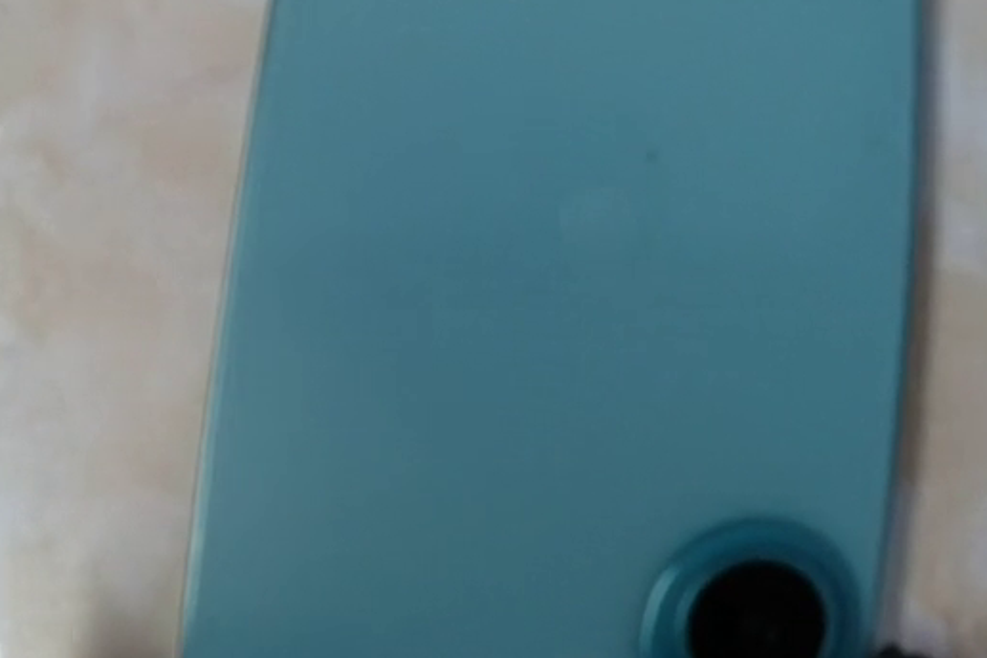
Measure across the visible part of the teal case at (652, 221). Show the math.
Real size ≈ 7.5 cm
Edge pixels: (239, 207), (910, 230)
Size in pixels = √((910 − 239)² + (230 − 207)²) = 671 px
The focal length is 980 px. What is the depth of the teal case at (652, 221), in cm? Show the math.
Distance = focal length × real size / size in pixels = 980 × 7.5 / 671 = 11.0 cm
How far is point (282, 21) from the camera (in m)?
0.11
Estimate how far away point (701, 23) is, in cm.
10.6
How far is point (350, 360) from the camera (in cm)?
10.5
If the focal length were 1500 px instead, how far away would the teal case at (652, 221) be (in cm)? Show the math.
Distance = focal length × real size / size in pixels = 1500 × 7.5 / 671 = 16.8 cm
